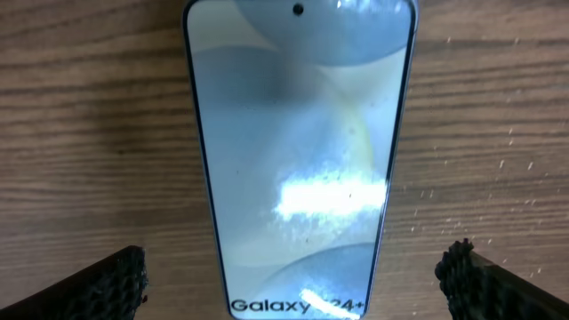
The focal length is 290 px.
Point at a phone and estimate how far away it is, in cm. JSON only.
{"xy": [299, 62], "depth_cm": 9.4}
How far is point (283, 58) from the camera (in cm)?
9.3
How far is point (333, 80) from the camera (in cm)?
9.6
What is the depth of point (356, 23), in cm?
8.8
